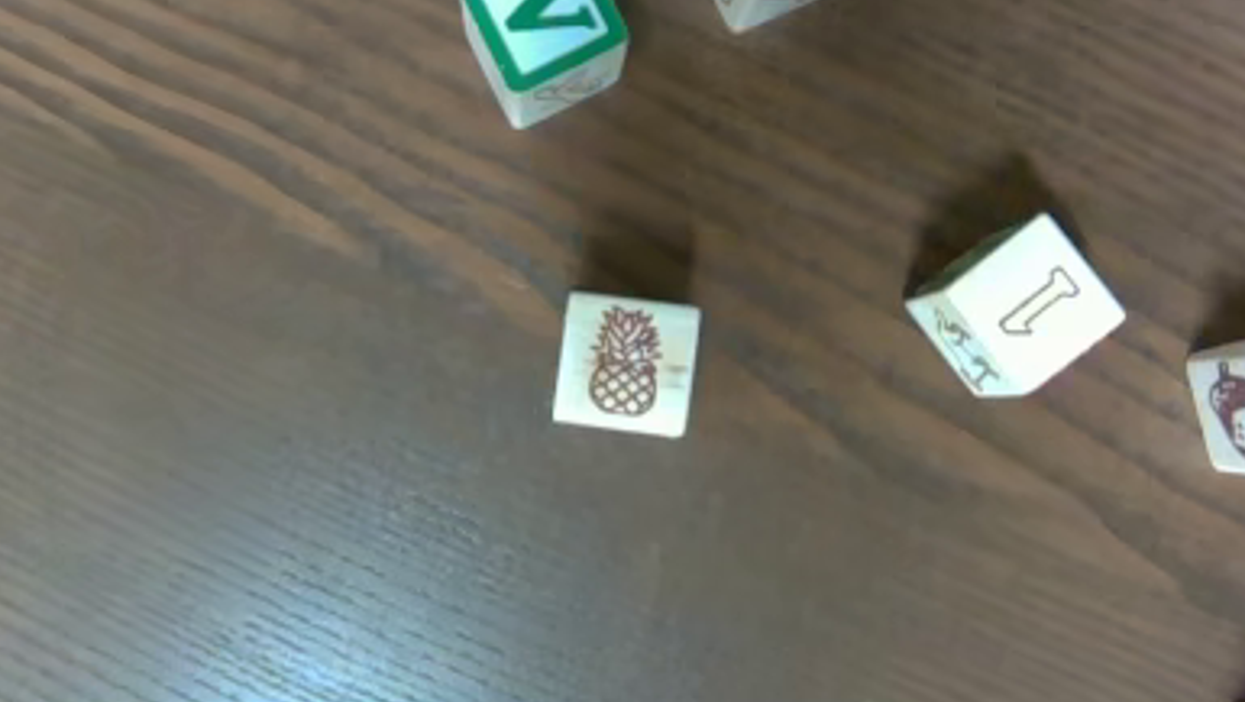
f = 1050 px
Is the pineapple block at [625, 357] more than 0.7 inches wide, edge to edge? yep
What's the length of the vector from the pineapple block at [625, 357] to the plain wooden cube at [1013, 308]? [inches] approx. 3.4 inches
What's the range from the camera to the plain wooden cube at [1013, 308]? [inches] approx. 9.2 inches
